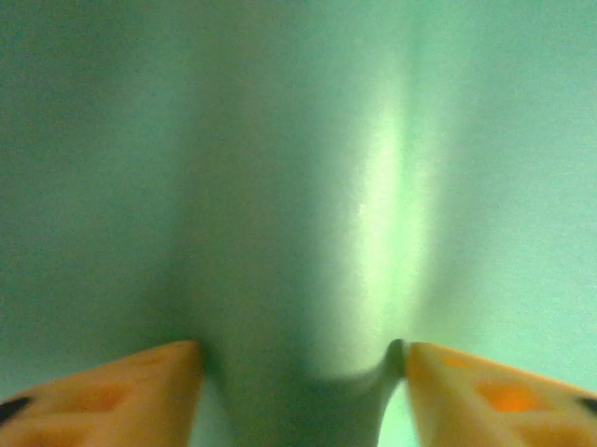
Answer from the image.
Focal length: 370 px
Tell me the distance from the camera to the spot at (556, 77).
7.7 centimeters.

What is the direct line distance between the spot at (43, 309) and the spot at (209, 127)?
6.4 centimeters.

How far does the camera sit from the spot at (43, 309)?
9.1 centimeters.

